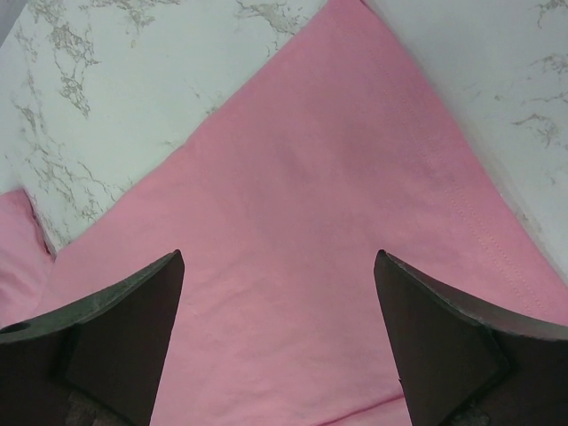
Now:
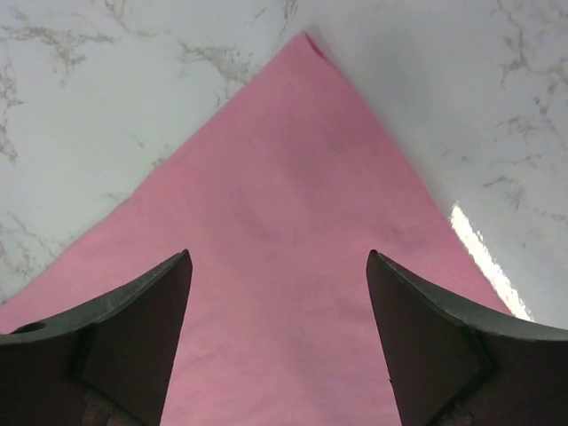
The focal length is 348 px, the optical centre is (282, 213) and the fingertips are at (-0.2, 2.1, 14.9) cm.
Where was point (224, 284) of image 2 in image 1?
[263, 222]
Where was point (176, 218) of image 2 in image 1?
[224, 162]
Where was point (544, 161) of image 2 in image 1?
out of view
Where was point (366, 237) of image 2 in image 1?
[400, 174]
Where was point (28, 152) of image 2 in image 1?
[100, 106]
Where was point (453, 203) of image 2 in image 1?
[485, 141]
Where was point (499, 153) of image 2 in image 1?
[532, 92]
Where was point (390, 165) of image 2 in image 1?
[425, 106]
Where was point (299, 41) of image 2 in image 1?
out of view
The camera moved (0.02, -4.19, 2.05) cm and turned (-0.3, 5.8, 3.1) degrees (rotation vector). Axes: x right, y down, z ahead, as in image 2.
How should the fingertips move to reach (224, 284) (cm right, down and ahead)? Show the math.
Same point in image 1: (263, 222)
Lens distortion: small
Corrected for the turn = (263, 222) rotated by (0.3, -5.8, -3.1) degrees = (228, 222)
Shift in y = 222 - 284 = -62 px
Pixels from centre = 222 - 213 = 9 px
Depth = (focal length * move down - pixels from centre * move ahead) / shift = (348 * (-4.19) - 9 * 2.05) / (-62) = (-1458.12 - 18.45) / (-62) = -1476.57 / (-62) = 23.8 cm
Right of the camera = (x - centre x) * depth / focal length = (224 - 282) * 23.8 / 348 = -4.0 cm
Down from the camera = (y - centre y) * depth / focal length = (284 - 213) * 23.8 / 348 = 4.9 cm
Offset = (right, down, depth) - fingertips = (-4.0, 4.9, 23.8) - (-0.2, 2.1, 14.9) = (-3.8, 2.8, 8.9) cm
If I closed now, would that point be between the fingertips? no
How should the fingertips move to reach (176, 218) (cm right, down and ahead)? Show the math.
Same point in image 1: (224, 162)
Lens distortion: small
Corrected for the turn = (224, 162) rotated by (0.3, -5.8, -3.1) degrees = (184, 163)
Shift in y = 163 - 218 = -55 px
Pixels from centre = 163 - 213 = -50 px
Depth = (focal length * move down - pixels from centre * move ahead) / shift = (348 * (-4.19) - (-50) * 2.05) / (-55) = (-1458.12 - (-102.5)) / (-55) = -1355.62 / (-55) = 24.6 cm
Right of the camera = (x - centre x) * depth / focal length = (176 - 282) * 24.6 / 348 = -7.5 cm
Down from the camera = (y - centre y) * depth / focal length = (218 - 213) * 24.6 / 348 = 0.4 cm
Offset = (right, down, depth) - fingertips = (-7.5, 0.4, 24.6) - (-0.2, 2.1, 14.9) = (-7.3, -1.7, 9.7) cm
If I closed now, would that point be between the fingertips? no
